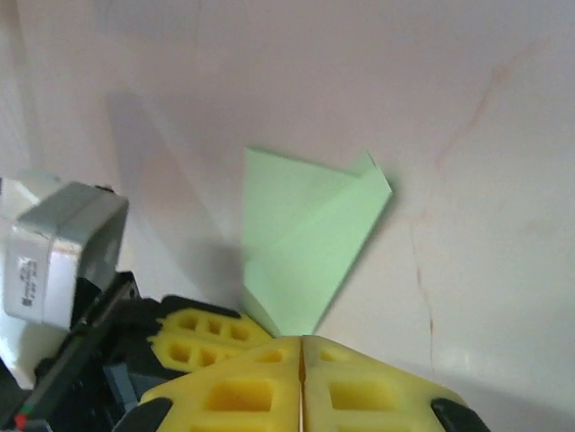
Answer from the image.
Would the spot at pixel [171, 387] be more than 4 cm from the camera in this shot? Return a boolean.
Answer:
True
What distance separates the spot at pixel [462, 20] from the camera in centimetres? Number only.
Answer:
10.5
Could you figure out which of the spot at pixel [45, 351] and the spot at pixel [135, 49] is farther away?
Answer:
spot at pixel [135, 49]
